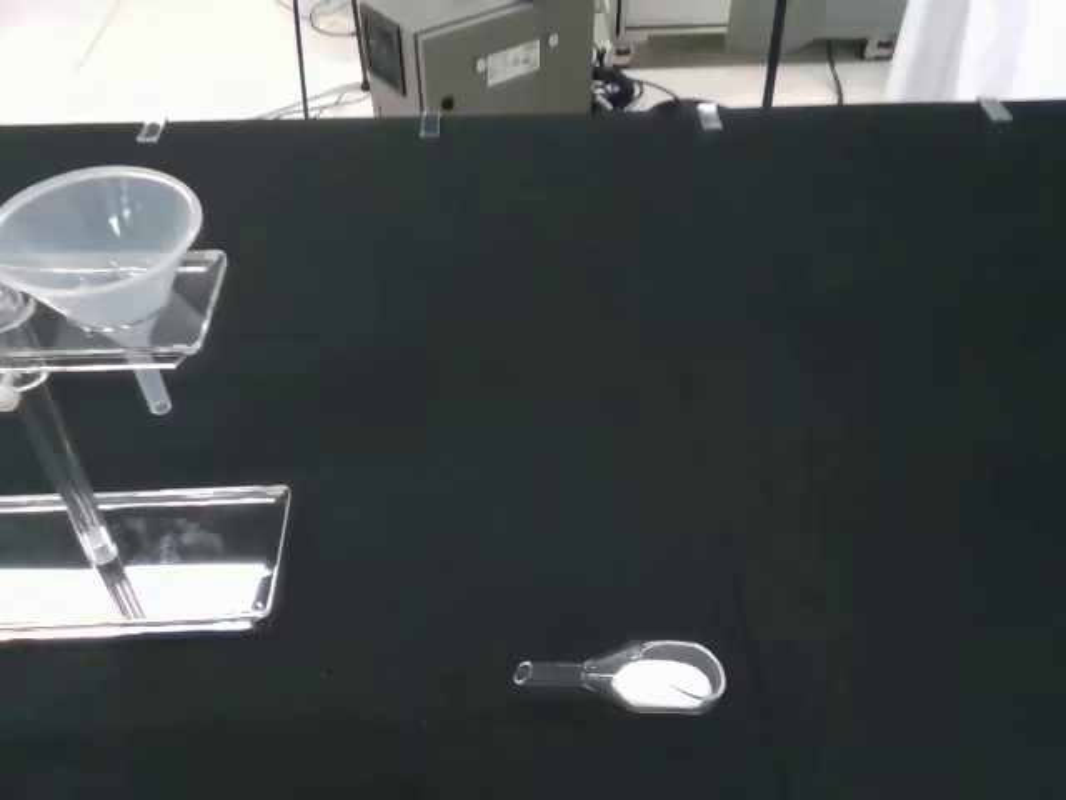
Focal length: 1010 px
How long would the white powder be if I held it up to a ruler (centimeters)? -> 5
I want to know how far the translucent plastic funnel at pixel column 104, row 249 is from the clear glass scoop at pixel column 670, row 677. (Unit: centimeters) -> 34
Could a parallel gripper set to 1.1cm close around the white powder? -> No
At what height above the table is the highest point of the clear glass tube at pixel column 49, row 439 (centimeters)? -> 12
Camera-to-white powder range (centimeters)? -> 52
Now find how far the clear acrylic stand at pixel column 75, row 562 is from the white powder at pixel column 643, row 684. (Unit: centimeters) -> 33
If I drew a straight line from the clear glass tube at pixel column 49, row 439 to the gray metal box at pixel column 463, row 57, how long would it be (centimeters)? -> 124
